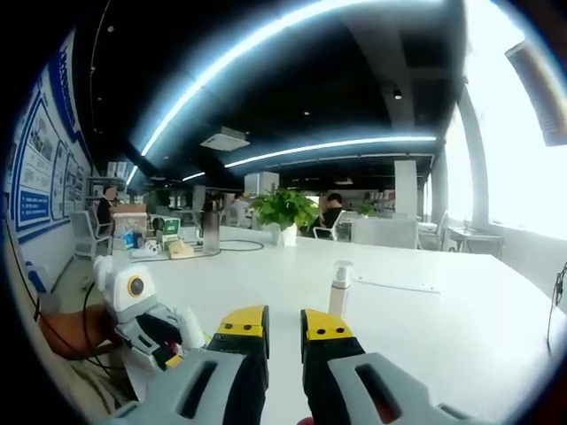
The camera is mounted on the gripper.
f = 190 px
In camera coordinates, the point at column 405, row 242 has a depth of 100 centimetres.
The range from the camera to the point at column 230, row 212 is 430 centimetres.
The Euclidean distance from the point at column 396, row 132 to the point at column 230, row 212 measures 409 centimetres.
